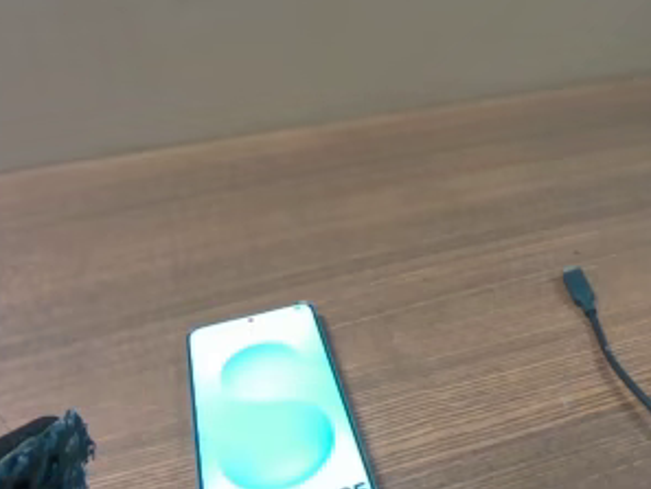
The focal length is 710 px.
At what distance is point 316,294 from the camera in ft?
1.395

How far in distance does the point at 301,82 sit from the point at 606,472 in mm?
428

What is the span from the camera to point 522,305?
1.296ft

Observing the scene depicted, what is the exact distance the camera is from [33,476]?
0.091 m

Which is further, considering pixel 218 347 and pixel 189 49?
pixel 189 49

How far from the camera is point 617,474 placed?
29.4 centimetres

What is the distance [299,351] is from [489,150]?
27.2 centimetres

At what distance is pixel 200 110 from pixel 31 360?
280 mm

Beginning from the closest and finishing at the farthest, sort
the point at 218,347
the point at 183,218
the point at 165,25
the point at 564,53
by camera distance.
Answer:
the point at 218,347, the point at 183,218, the point at 165,25, the point at 564,53

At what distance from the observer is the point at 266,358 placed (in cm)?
37.2

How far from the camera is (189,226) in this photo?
507mm

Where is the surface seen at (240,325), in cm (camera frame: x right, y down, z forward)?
(-4.5, 4.3, 39.7)

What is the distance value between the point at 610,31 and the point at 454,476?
0.511 meters

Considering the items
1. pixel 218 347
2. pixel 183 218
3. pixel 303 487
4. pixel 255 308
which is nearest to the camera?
pixel 303 487

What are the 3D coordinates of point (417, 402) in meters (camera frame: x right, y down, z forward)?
(0.045, 0.076, 0.345)

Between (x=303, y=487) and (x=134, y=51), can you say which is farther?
(x=134, y=51)

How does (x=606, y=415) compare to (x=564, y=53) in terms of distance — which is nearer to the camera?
(x=606, y=415)

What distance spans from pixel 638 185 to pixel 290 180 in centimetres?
26.1

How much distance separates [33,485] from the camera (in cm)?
9.1

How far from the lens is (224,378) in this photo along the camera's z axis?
0.364 meters

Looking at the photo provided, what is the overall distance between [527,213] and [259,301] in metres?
0.190

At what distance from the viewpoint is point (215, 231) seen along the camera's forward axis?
49.7 centimetres

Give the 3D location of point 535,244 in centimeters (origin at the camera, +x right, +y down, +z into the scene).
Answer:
(13.5, 0.0, 44.4)
